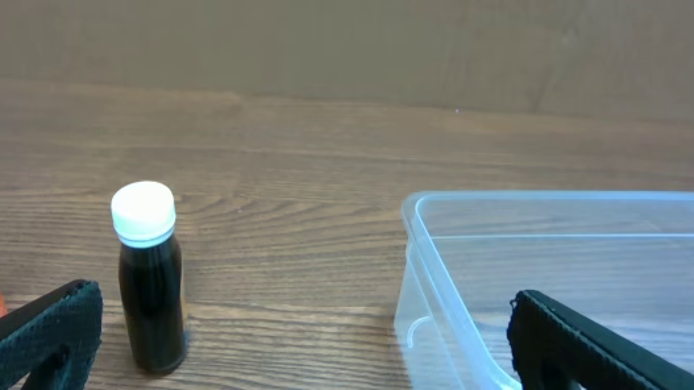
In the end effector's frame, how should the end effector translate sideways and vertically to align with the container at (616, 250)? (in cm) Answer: Move 21.9 cm right and 11.9 cm down.
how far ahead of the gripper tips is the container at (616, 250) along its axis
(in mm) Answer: Estimated 167 mm.
